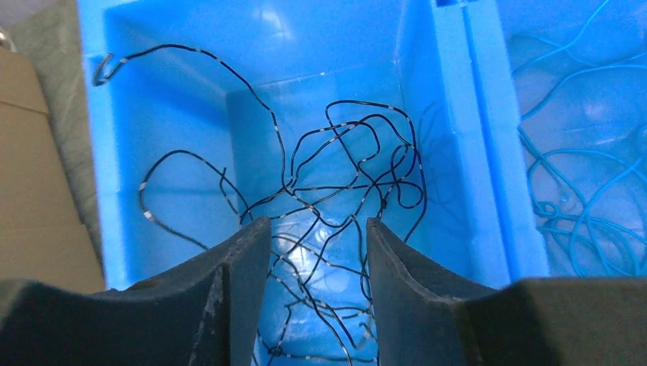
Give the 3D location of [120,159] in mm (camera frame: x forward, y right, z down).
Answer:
(135, -86, -9)

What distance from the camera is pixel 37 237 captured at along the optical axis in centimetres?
20.6

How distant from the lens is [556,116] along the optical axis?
0.699ft

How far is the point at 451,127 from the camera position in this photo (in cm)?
11.7

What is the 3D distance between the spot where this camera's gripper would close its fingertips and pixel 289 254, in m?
0.09

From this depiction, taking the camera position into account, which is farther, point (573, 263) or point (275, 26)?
point (573, 263)

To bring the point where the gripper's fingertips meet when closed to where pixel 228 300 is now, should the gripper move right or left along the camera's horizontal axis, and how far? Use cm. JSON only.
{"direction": "left", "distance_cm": 2.1}

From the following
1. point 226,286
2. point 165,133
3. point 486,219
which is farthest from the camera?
point 165,133

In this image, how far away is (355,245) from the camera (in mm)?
224

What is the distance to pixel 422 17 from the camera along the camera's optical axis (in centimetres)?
13.6

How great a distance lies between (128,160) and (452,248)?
0.14 metres

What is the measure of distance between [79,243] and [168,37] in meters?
0.17

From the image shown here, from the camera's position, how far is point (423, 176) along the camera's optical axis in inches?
7.63

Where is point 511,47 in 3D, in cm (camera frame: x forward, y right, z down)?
(21.8, 12.1, -8.9)

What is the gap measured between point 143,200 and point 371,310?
15.3 cm

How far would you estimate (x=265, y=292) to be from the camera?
0.23m

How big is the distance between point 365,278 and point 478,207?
125 millimetres

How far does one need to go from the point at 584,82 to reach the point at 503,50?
144mm

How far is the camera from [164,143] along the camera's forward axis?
164 millimetres

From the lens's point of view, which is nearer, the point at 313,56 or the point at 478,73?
the point at 478,73

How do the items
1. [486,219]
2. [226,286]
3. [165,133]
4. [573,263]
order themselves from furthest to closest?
1. [573,263]
2. [165,133]
3. [486,219]
4. [226,286]

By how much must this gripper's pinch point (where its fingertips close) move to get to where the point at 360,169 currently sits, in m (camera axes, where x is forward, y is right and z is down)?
(0.075, 0.027, -0.027)

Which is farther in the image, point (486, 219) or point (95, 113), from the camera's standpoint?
point (95, 113)

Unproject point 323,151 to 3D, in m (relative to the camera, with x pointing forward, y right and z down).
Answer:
(0.230, -0.004, -0.021)

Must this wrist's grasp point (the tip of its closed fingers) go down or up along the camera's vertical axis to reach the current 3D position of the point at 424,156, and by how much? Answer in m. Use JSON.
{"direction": "up", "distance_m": 0.033}

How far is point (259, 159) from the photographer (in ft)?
0.78

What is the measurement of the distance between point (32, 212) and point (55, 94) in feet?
0.36
